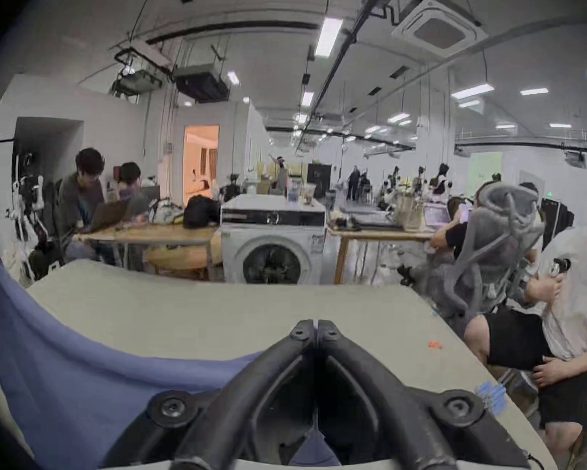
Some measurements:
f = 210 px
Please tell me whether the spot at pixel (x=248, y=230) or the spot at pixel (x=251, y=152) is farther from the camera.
the spot at pixel (x=251, y=152)

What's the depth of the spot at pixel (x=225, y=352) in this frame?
50.6 centimeters

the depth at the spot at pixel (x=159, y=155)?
466.1 centimeters

